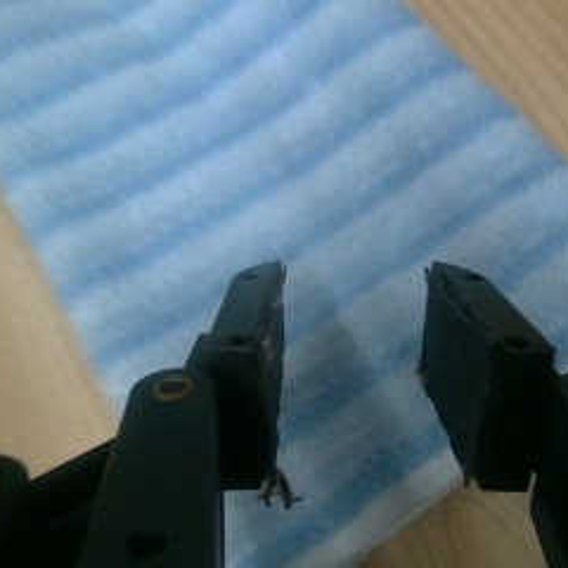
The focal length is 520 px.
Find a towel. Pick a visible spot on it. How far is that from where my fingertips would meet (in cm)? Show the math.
Where the fingertips would meet: at (345, 313), depth ≈ 11.2 cm
Towel: at (209, 136), depth ≈ 16.5 cm
Ahead = object depth − fingertip depth = 16.5 − 11.2 = 5.3 cm
Right of the fingertips ≈ -3.9 cm
Down from the fingertips ≈ -5.4 cm
Straight-line distance = √(ahead² + right² + down²) = √(5.3² + (-3.9)² + (-5.4)²) = 8.5 cm
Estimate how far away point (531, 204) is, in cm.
15.5
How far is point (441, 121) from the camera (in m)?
0.161
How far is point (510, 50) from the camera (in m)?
0.166
